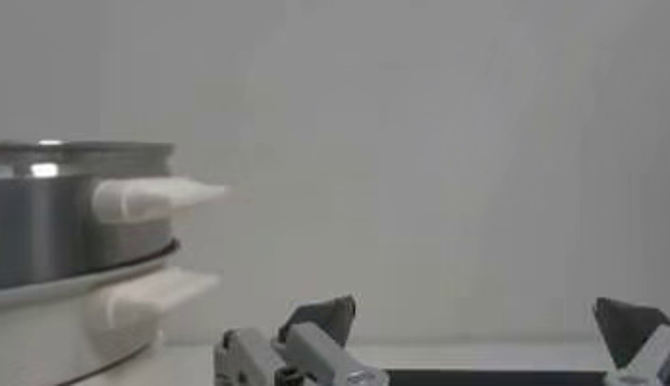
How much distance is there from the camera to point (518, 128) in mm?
683

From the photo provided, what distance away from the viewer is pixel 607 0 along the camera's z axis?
652 millimetres

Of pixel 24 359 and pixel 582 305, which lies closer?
pixel 24 359

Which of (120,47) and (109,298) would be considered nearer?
(109,298)

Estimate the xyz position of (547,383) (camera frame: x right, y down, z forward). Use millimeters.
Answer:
(55, 49, 159)

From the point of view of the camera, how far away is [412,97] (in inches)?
27.49

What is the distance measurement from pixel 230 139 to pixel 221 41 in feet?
0.361

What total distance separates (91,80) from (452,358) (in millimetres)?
503

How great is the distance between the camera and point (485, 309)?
709 mm

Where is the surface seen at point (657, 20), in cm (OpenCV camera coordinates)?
(35.7, -19.2, 64.5)

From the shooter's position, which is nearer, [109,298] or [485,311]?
[109,298]

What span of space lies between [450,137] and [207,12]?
0.305m

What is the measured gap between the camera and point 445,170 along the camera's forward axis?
2.297ft

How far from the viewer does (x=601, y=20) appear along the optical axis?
65.6cm

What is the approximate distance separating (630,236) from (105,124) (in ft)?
1.986

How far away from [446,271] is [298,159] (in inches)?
8.24

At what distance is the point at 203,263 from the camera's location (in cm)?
75.4

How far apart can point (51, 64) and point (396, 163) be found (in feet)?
1.318

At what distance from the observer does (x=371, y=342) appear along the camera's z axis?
732 mm

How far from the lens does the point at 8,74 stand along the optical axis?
0.772 m

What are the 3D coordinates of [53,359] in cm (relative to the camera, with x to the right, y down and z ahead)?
(-14.8, 8.9, 37.5)
